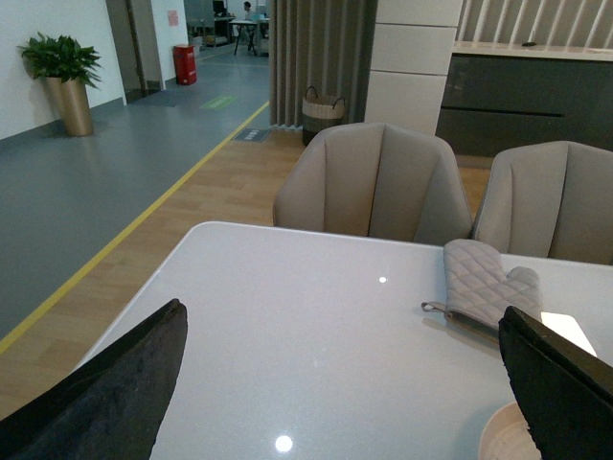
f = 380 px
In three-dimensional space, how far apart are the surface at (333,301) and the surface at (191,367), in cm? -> about 25 cm
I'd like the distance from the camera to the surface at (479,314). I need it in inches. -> about 22 in
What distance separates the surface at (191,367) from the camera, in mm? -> about 509 mm
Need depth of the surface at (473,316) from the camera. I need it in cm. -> about 55 cm
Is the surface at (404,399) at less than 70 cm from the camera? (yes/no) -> yes
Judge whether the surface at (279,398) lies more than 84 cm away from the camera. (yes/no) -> no
